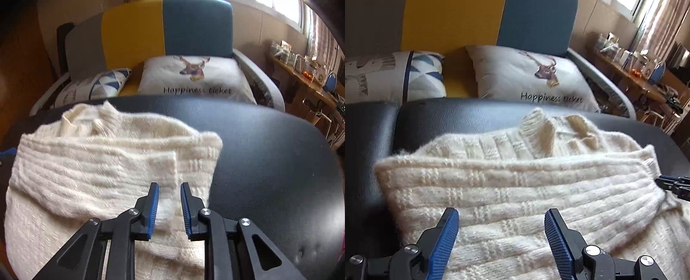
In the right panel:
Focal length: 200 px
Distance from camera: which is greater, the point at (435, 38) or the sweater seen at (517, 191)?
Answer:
The point at (435, 38)
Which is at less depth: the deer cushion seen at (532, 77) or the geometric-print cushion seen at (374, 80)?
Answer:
The geometric-print cushion
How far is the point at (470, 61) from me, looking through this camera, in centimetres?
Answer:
67.9 cm
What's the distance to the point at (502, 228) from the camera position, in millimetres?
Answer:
130 mm
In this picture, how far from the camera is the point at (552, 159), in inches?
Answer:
7.9 in
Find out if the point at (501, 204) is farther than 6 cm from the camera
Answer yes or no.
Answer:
Yes
